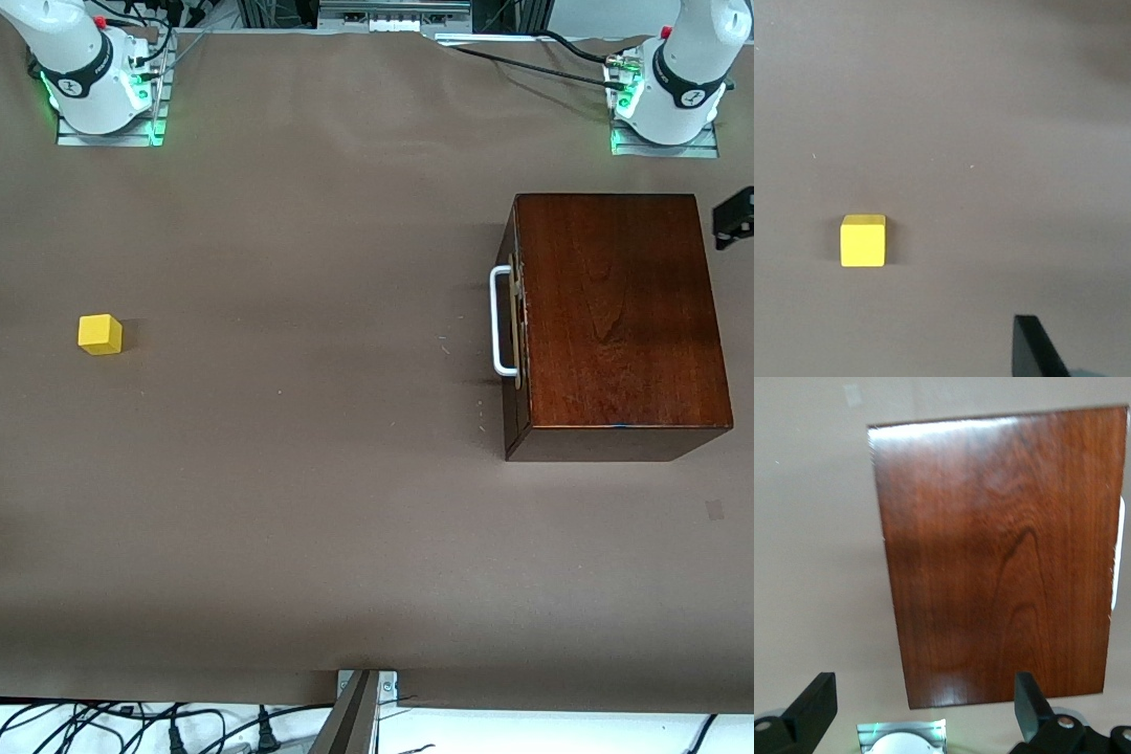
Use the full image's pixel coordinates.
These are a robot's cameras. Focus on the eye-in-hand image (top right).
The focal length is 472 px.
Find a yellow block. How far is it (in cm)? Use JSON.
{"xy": [861, 240], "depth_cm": 52.8}
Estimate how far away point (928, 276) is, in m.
0.587
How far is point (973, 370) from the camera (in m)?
0.602
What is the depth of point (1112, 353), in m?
0.596
